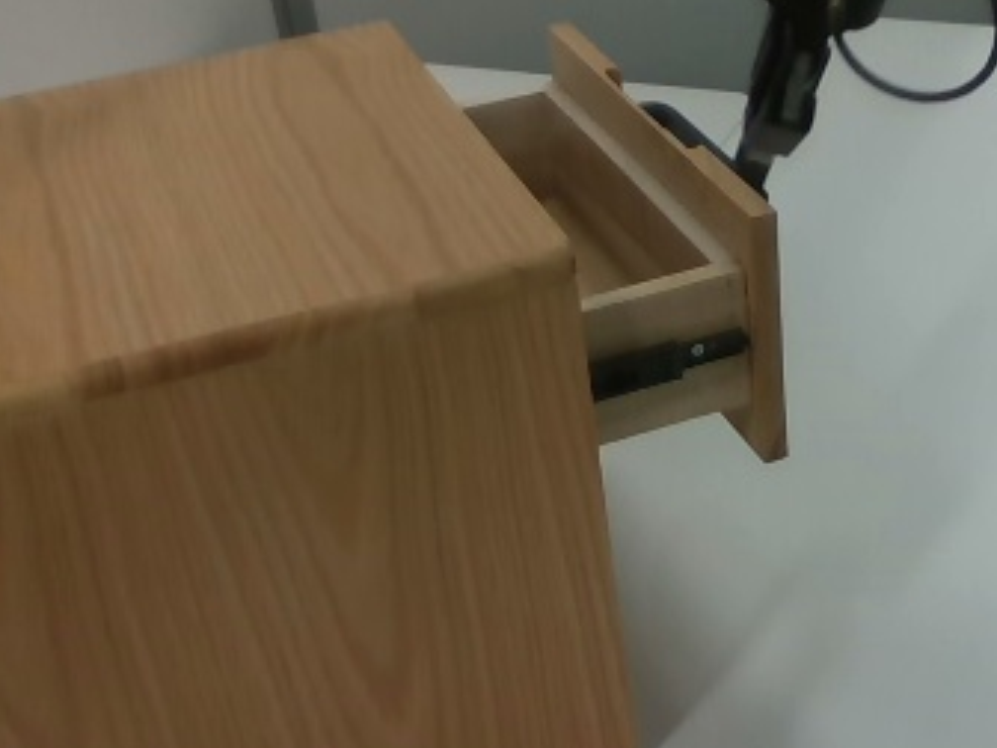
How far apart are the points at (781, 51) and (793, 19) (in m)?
0.025
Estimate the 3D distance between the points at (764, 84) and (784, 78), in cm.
2.6
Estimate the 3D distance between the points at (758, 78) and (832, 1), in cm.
7.5
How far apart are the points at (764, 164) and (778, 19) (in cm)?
8.5
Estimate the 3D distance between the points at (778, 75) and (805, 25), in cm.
3.7
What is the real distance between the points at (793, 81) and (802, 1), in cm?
4.3
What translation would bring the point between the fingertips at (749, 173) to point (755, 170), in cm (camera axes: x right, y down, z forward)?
0.3, 0.1, -1.7
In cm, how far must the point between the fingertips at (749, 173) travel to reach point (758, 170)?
1.7
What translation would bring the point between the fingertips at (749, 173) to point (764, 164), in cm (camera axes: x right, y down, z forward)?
0.8, -0.1, -2.2
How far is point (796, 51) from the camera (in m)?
0.963
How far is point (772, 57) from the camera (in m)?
0.987
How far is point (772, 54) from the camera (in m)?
0.986
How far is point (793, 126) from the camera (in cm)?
97.4
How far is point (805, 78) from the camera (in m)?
0.965
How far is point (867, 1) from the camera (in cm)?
94.6
